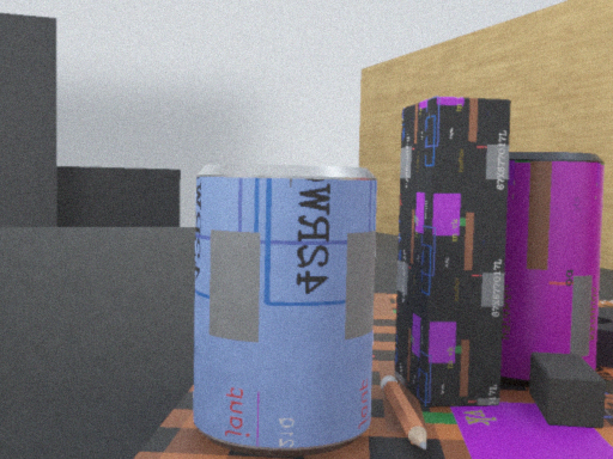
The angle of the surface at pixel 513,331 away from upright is 0°.
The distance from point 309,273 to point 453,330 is 103 millimetres.
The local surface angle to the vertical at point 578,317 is 0°.
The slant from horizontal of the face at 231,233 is 90°.
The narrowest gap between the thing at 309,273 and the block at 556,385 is 79 millimetres.
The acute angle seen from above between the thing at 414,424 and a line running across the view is 88°.
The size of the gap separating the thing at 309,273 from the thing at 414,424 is 12 millimetres.
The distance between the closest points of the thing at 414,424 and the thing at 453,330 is 6 millimetres.
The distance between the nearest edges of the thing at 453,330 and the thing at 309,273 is 36 millimetres.
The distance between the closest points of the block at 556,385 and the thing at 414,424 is 58 millimetres.
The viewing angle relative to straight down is 86°.
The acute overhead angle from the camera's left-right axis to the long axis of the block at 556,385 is 82°.
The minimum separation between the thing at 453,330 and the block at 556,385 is 17 millimetres.
